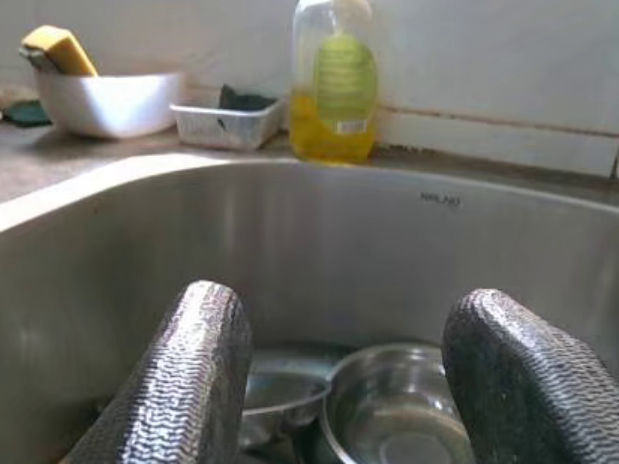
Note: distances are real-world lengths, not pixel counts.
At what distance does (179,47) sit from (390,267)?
0.976 ft

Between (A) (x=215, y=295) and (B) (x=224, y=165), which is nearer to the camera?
(A) (x=215, y=295)

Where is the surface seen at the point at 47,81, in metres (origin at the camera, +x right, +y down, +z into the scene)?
(-0.222, -0.127, 0.516)

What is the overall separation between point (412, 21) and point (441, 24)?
0.076ft

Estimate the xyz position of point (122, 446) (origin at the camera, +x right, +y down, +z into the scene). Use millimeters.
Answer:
(-18, 21, 59)

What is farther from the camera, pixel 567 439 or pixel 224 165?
pixel 224 165

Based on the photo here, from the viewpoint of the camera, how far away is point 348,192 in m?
0.50

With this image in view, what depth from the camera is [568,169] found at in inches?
19.48

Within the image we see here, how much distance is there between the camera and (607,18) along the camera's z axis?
453 millimetres

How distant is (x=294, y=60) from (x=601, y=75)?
234 millimetres

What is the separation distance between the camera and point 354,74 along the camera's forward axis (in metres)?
0.47

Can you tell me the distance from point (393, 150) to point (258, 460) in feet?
0.93

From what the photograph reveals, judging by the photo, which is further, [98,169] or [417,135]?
[417,135]

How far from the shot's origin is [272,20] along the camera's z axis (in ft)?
1.80

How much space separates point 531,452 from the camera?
0.07 meters

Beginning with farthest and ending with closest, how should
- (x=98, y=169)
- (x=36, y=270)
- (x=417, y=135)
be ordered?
(x=417, y=135) → (x=98, y=169) → (x=36, y=270)

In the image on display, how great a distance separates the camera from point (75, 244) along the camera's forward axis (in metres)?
0.39

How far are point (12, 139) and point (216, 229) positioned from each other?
20.6cm

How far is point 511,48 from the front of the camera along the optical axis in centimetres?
48.3

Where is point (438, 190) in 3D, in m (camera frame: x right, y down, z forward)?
(0.101, -0.032, 0.481)

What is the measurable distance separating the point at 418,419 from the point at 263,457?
14.6cm

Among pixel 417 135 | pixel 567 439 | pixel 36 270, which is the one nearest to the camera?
pixel 567 439

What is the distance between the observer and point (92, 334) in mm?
414
